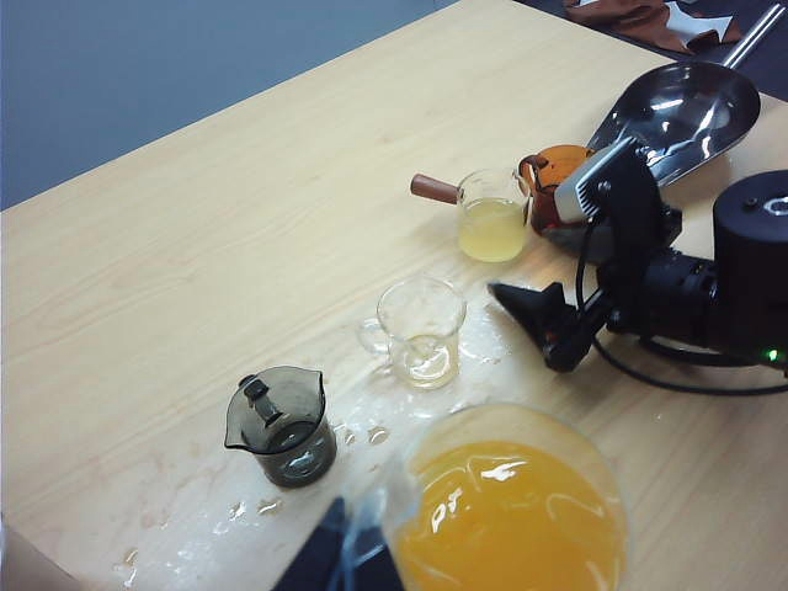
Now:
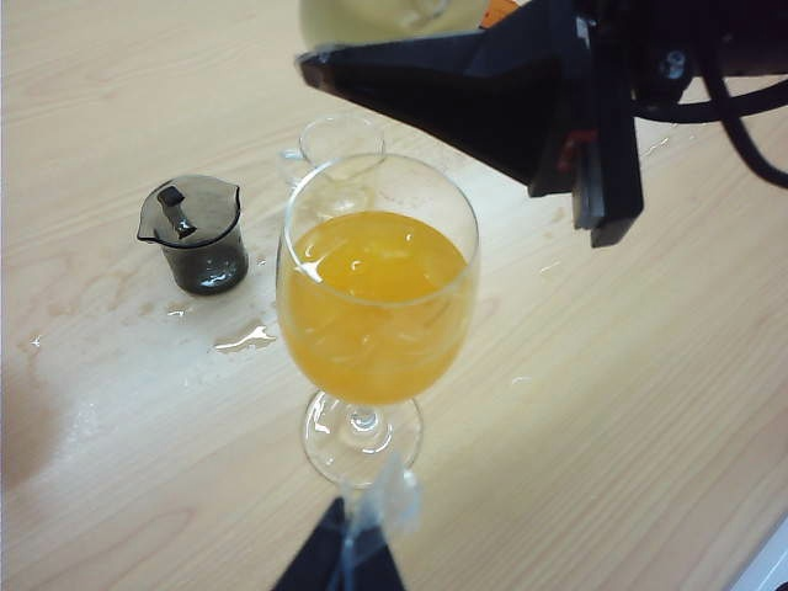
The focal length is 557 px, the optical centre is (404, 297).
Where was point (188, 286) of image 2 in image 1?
[278, 479]
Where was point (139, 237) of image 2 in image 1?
[227, 444]
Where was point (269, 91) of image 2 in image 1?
[340, 251]
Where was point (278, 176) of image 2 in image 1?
[358, 342]
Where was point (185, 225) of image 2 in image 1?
[272, 412]
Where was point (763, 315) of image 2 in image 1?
out of view
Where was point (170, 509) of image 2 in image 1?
out of view
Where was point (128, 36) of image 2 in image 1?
[205, 215]
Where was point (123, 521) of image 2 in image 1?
out of view
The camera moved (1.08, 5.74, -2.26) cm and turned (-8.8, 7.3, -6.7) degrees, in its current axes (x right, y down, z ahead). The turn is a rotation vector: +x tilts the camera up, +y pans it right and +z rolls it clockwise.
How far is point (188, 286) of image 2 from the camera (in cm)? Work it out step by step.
Same point in image 1: (278, 479)
Lens distortion: small
Without the rotation = (278, 479) rotated by (8.8, -7.3, 6.7) degrees = (191, 374)
Parallax in y = 374 − 286 = 88 px
Pixels from centre = 374 − 297 = 77 px
Depth = (focal length × move down − pixels from centre × move ahead) ÷ parallax = (557 × 5.74 − 77 × (-2.26)) ÷ 88 = (3197.18 − (-174.02)) ÷ 88 = 3371.2 ÷ 88 = 38.3 cm
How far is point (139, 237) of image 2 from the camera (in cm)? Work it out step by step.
Same point in image 1: (227, 444)
Lens distortion: small
Without the rotation = (227, 444) rotated by (8.8, -7.3, 6.7) degrees = (139, 334)
Parallax in y = 334 − 237 = 97 px
Pixels from centre = 334 − 297 = 37 px
Depth = (focal length × move down − pixels from centre × move ahead) ÷ parallax = (557 × 5.74 − 37 × (-2.26)) ÷ 97 = (3197.18 − (-83.62)) ÷ 97 = 3280.8 ÷ 97 = 33.8 cm
